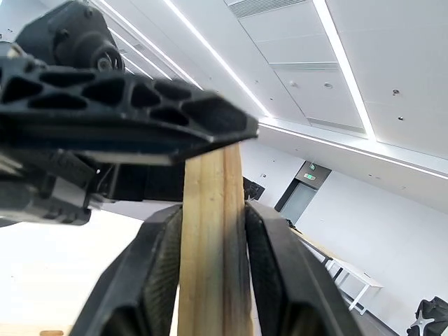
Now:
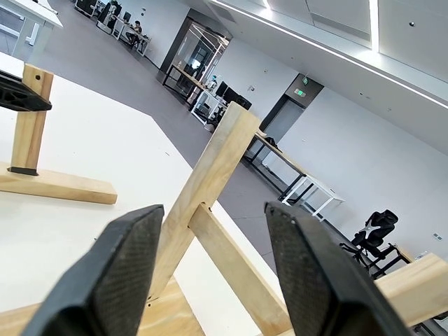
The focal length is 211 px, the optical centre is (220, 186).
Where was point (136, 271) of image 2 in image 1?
on the gripper
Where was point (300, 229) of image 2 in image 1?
on the gripper
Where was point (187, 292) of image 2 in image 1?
out of view
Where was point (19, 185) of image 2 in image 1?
out of view
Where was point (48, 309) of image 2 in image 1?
on the gripper
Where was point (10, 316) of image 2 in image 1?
out of view
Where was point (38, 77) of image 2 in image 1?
moved
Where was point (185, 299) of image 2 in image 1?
out of view
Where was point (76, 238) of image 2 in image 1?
out of view
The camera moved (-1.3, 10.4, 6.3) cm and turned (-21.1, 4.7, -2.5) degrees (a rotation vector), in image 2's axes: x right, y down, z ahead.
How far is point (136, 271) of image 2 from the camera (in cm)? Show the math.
Match in image 1: it moves with the camera, so can't triangulate
Estimated depth ≈ 7.3 cm
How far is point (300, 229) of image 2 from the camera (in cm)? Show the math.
Match in image 1: it moves with the camera, so can't triangulate
Estimated depth ≈ 6.9 cm
